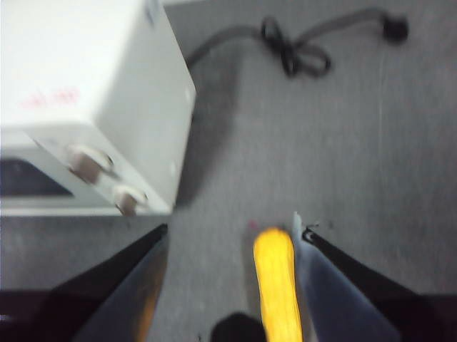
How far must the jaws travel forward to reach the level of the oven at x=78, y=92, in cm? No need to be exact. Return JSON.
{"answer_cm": 14}
